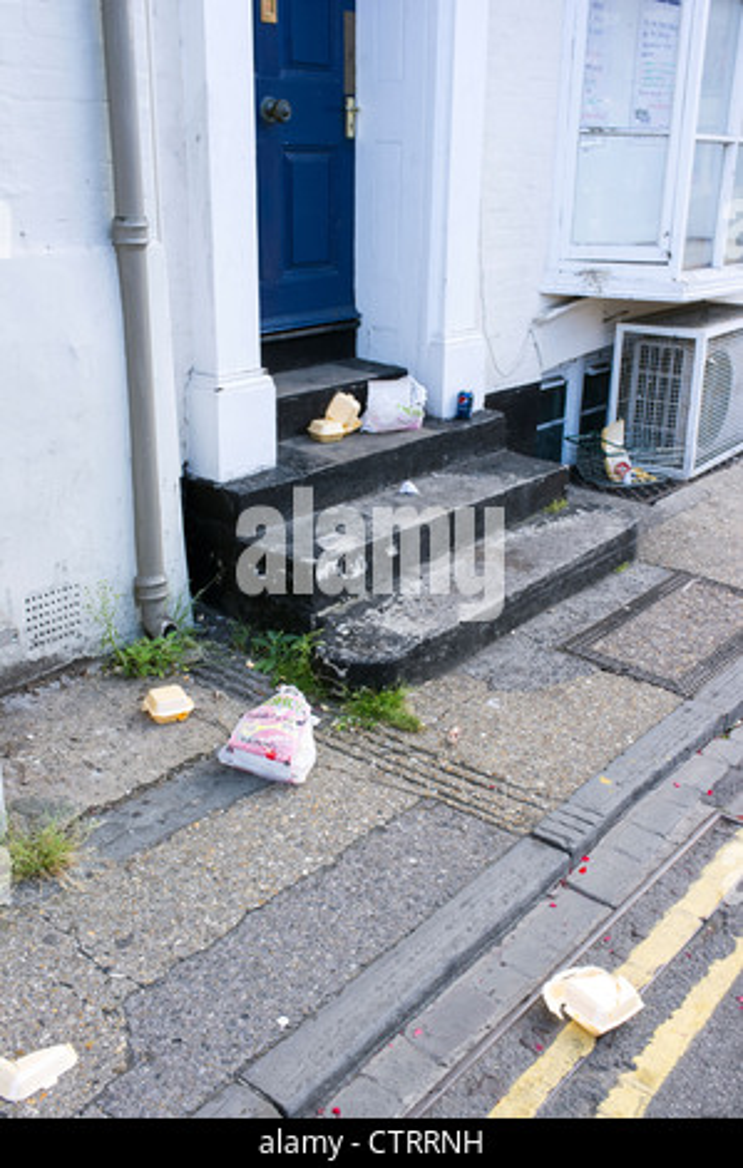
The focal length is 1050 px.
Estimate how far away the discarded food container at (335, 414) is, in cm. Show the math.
Endpoints: (354, 396), (315, 440)
Real span: about 32.2 cm
Apparent span = sqrt((354 - 315)^2 + (440 - 396)^2) = 59 px
Distance from the camera = focal length * real span / apparent span = 1050 * 32.2 / 59 = 573.1 cm
